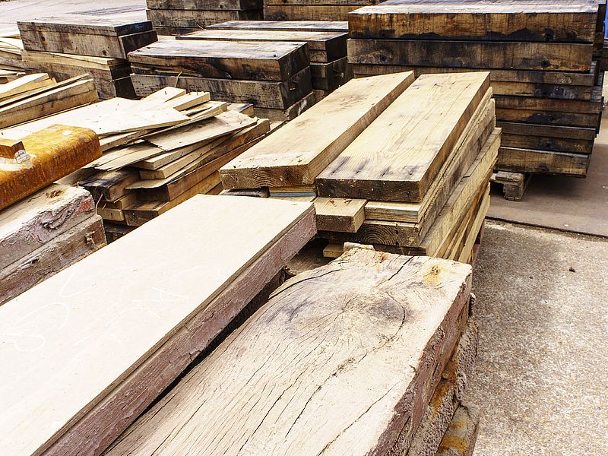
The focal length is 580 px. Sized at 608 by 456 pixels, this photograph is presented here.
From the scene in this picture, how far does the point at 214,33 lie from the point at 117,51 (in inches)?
36.1

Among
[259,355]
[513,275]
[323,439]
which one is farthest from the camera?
[513,275]

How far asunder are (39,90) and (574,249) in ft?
13.5

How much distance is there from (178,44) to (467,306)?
395 cm

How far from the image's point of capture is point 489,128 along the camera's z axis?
3.94 meters

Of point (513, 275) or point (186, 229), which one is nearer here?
point (186, 229)

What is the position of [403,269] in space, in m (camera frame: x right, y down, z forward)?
(0.30, 0.12, 1.74)

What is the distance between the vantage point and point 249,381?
4.40 ft

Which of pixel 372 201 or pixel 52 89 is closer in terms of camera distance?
pixel 372 201

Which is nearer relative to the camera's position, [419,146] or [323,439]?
[323,439]

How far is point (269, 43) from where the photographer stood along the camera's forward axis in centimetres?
475

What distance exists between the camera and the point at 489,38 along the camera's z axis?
4354mm

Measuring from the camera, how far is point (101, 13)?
6245mm

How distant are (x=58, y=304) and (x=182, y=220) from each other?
50cm

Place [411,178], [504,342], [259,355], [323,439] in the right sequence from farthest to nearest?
[504,342]
[411,178]
[259,355]
[323,439]

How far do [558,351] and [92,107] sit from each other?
10.9ft

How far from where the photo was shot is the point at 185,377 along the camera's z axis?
4.64 feet

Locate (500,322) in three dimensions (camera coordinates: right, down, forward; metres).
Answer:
(1.23, 0.59, 3.65)

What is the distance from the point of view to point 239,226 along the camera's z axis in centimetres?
173

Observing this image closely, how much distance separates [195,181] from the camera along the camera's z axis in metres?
3.53

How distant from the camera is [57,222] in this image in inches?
90.0

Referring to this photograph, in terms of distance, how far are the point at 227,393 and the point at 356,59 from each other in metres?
3.95

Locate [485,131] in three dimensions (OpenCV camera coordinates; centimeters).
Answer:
(118, -63, 379)
